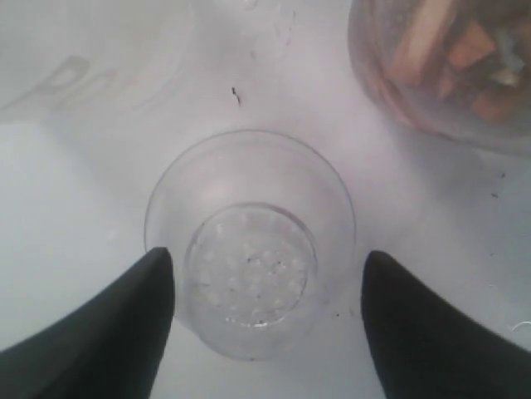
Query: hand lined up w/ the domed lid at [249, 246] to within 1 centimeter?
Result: No.
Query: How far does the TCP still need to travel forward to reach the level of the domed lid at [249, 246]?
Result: 6.3 centimeters.
